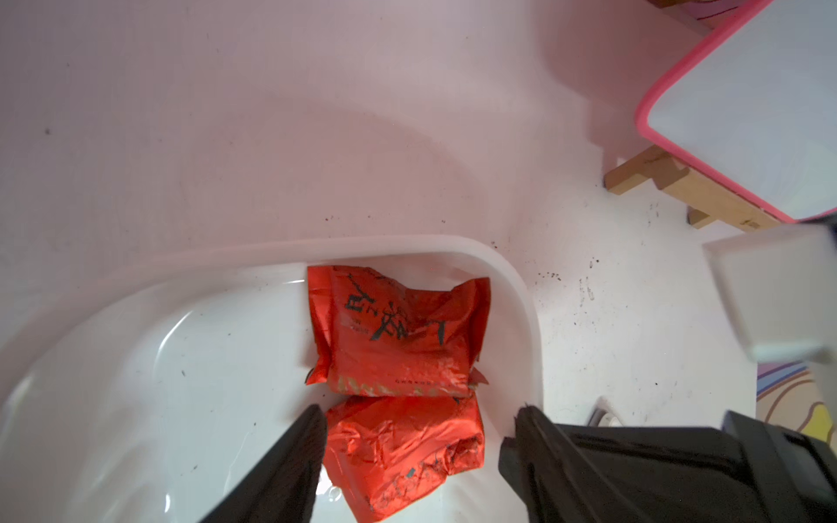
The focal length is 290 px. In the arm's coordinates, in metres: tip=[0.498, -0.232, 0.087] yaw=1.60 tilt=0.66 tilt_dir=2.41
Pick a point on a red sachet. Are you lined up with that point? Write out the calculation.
Red sachet: pixel (399, 338)
Going straight down, the gripper lands at: (382, 383)
Gap right in the picture ≈ 0.008 m
Gap up in the picture ≈ 0.017 m
Picture right, in the arm's axes = (cos(yaw), sin(yaw)) = (cos(1.60), sin(1.60)) = (-0.029, 1.000)
Picture up, in the arm's axes = (-sin(yaw), cos(yaw)) = (-1.000, -0.029)
Move = gap right × picture right + gap up × picture up = 0.008 × (-0.029, 1.000) + 0.017 × (-1.000, -0.029) = (-0.017, 0.008) m
Goal = tip + move = (0.498, -0.232) + (-0.017, 0.008) = (0.481, -0.224) m
Distance to move = √((-0.017)² + 0.008²) = 0.019 m
Lined up (within 0.02 m)? 0.019 < 0.02, so yes
